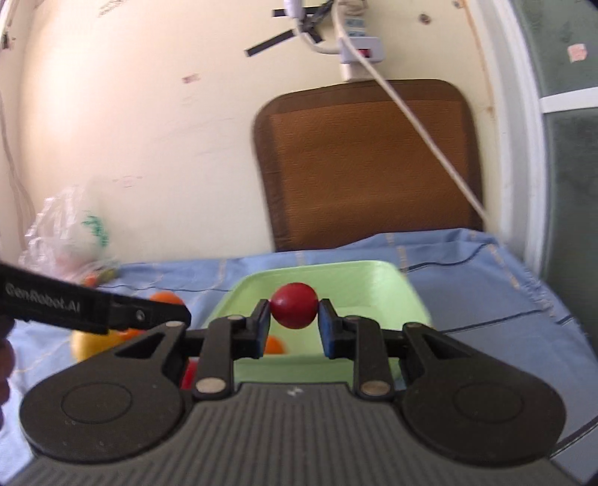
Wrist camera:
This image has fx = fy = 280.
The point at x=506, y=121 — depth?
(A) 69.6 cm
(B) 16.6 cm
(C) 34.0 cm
(C) 34.0 cm

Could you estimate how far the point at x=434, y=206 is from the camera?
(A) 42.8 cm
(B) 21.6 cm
(A) 42.8 cm

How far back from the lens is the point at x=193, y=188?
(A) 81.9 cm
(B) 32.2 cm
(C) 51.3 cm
(C) 51.3 cm

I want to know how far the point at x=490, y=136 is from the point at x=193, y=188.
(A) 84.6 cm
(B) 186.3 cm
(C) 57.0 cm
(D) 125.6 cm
(C) 57.0 cm

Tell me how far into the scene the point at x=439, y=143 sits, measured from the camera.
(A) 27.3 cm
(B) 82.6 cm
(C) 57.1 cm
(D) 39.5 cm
(D) 39.5 cm

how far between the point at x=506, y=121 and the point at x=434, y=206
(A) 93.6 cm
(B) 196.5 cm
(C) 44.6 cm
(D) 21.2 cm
(D) 21.2 cm

